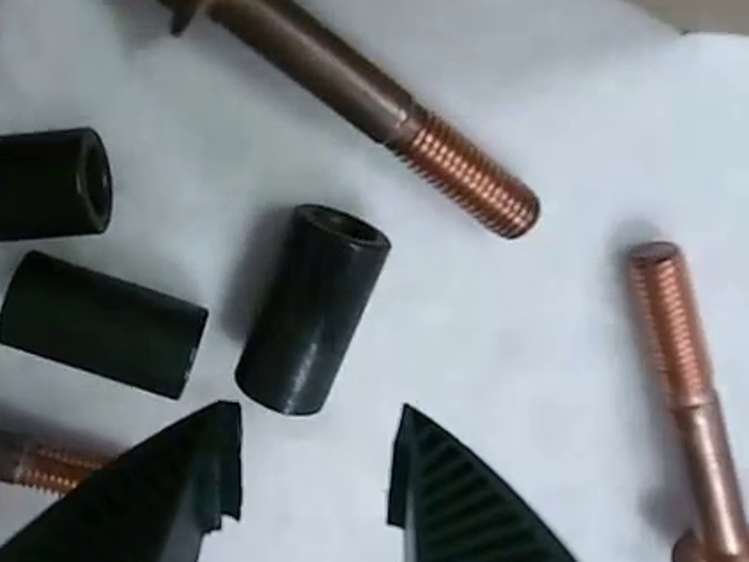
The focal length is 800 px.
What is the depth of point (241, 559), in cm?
17.7
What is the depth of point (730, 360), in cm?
15.4
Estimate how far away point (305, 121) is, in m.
0.139
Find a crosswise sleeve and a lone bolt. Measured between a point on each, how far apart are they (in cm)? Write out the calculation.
Crosswise sleeve: at (101, 325), depth ≈ 14.0 cm
Lone bolt: at (700, 415), depth ≈ 14.9 cm
Offset in the image plane ≈ 11.1 cm
Depth offset = 14.9 - 14.0 = 0.9 cm
Distance = sqrt(offset in the image plane^2 + depth offset^2) = sqrt(11.1^2 + 0.9^2) = 11.1 cm
